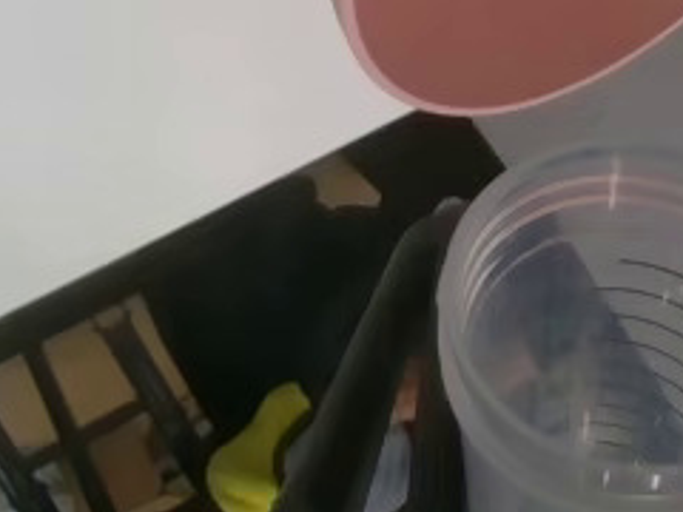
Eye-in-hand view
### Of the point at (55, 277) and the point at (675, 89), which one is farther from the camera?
The point at (675, 89).

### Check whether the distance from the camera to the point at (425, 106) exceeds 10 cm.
Yep.

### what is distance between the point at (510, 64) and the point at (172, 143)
13.0 cm.

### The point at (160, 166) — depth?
35.1 cm.

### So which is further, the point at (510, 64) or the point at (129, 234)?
The point at (129, 234).

